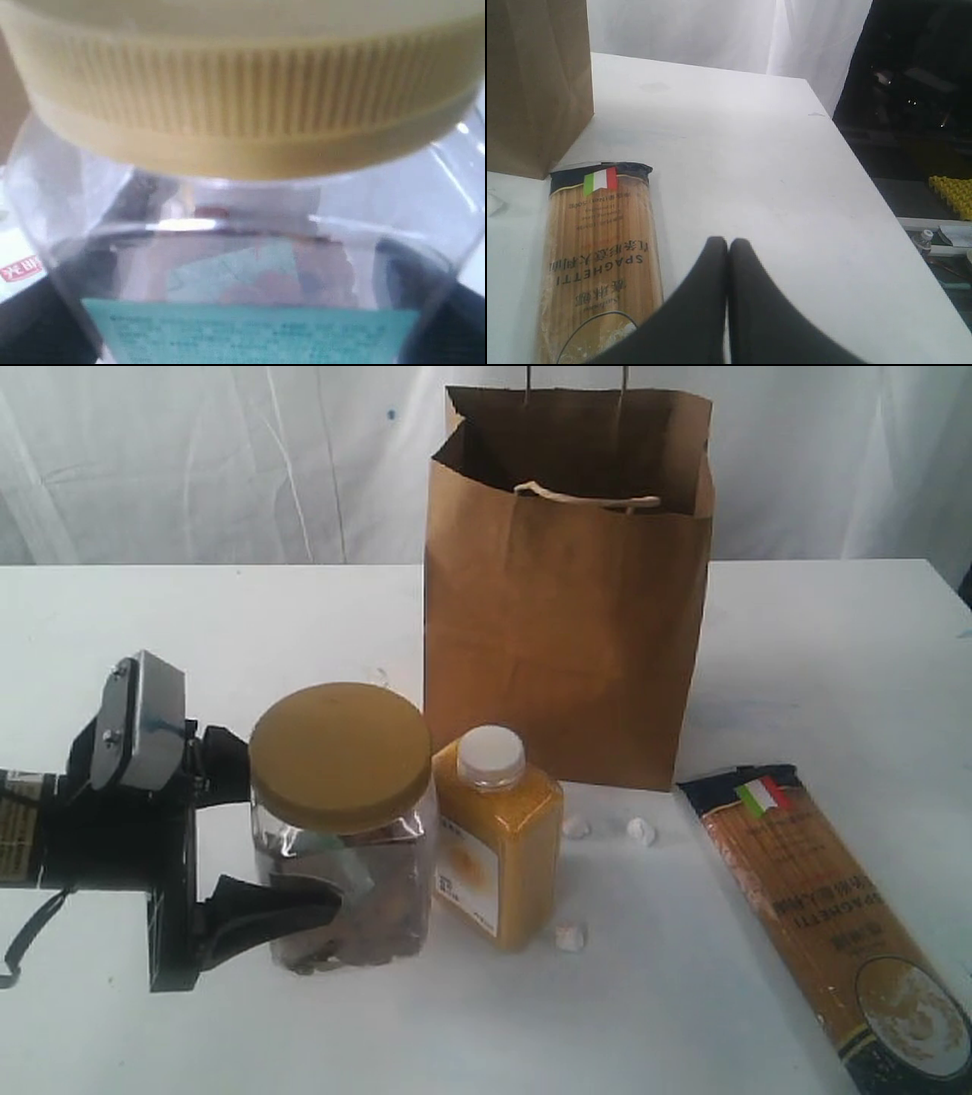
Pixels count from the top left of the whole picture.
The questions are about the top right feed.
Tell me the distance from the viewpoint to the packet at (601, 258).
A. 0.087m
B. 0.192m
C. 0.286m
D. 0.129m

C. 0.286m

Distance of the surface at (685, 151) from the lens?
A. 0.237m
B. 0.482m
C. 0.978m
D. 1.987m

B. 0.482m

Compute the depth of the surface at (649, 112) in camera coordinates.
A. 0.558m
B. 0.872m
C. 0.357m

A. 0.558m

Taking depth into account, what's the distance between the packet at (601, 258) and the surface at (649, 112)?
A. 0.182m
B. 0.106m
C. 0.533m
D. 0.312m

D. 0.312m

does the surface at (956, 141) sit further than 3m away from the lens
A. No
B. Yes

A. No

